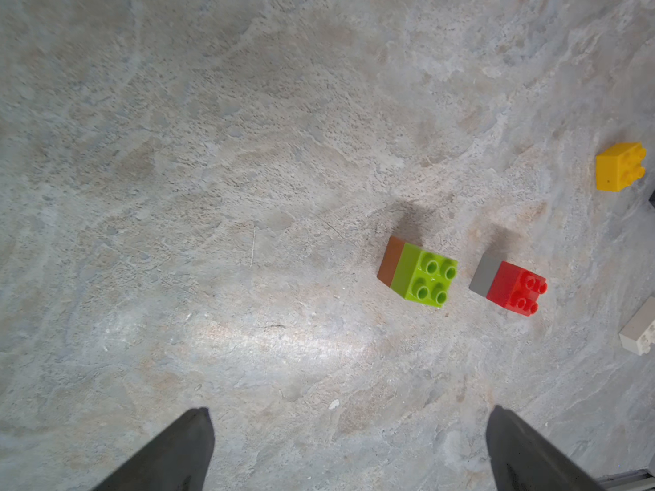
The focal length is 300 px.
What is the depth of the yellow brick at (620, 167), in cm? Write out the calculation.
Actual span ≈ 3.9 cm
Edges: (620, 143), (621, 189)
Span in the image = √((621 − 620)² + (189 − 143)²) = 46 px
Depth = focal length × actual span ÷ span in the image = 300 × 3.9 ÷ 46 = 25.4 cm
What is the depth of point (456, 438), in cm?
30.1
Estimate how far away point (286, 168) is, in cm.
17.2
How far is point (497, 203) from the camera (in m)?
0.241
